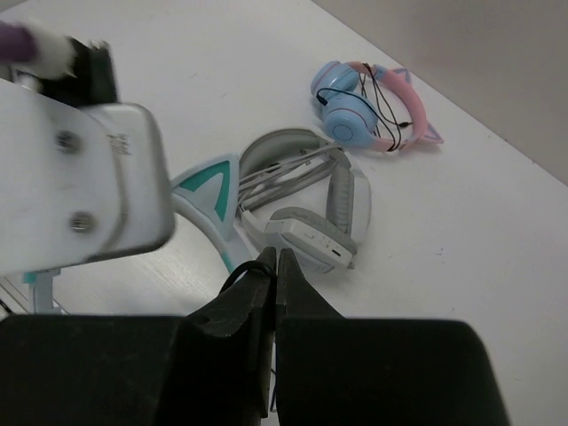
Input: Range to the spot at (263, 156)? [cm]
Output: 52.1 centimeters
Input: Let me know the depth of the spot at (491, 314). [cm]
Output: 51.3 centimeters
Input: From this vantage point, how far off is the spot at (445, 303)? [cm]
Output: 50.7 centimeters
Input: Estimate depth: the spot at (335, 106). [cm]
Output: 53.2 centimeters
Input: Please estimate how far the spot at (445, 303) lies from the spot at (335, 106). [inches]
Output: 13.3 inches
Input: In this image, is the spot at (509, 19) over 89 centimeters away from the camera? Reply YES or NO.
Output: NO
